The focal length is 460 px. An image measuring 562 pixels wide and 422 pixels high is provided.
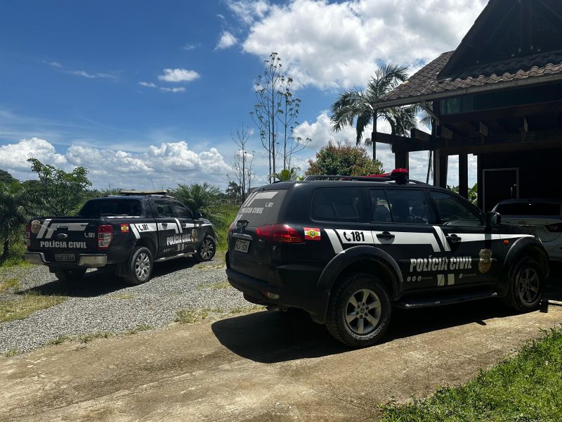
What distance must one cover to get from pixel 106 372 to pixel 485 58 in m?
10.6

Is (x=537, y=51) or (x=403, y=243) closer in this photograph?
(x=403, y=243)

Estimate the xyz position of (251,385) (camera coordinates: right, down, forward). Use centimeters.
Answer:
(-25, 147, 390)

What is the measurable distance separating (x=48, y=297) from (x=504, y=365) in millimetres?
7043

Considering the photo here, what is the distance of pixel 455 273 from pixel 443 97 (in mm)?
4469

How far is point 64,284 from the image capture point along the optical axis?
9164mm

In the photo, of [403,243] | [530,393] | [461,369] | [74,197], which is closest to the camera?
[530,393]

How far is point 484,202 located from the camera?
1377 centimetres

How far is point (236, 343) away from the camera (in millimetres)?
5215

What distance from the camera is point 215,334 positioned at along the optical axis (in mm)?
5582

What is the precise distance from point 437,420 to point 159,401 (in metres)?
2.08

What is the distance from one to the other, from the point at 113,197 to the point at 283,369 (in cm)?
663

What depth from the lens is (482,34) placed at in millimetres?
11172

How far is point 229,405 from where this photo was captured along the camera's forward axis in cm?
350

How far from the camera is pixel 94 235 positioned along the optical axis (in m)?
8.11

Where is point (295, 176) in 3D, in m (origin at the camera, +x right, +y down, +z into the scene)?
(0.55, -1.32, 17.55)

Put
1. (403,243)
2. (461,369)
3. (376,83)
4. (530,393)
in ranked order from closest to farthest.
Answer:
(530,393), (461,369), (403,243), (376,83)

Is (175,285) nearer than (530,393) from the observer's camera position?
No

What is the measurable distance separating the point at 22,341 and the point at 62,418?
8.07 ft

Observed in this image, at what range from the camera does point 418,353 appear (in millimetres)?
4605

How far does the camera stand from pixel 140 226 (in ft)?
29.5

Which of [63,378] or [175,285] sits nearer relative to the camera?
[63,378]

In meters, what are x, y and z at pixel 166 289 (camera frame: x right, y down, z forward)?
(-2.09, 1.43, 8.43)
